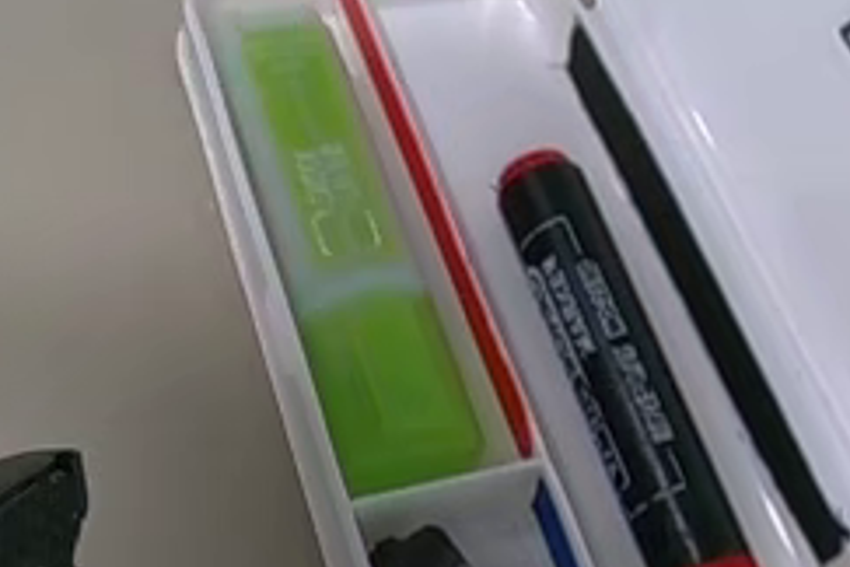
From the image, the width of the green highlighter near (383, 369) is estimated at 2 cm.
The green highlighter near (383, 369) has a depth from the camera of 25 cm.
